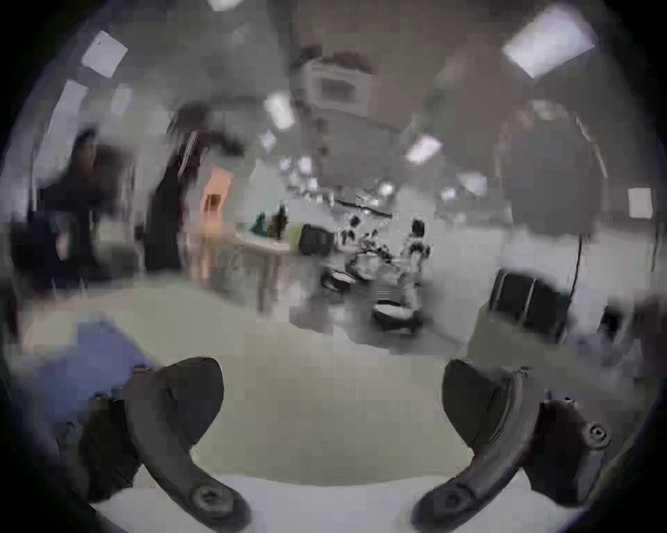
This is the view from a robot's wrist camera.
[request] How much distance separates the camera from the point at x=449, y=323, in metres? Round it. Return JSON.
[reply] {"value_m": 2.77}
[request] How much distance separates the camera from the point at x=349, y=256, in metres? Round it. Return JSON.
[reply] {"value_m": 3.91}
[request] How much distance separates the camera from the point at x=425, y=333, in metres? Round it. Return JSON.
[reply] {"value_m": 2.36}
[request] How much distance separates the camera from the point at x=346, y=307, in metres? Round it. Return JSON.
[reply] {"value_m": 3.09}
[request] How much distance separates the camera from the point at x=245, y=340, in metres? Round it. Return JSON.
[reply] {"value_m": 0.83}
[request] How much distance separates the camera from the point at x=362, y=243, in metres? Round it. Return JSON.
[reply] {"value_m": 3.84}
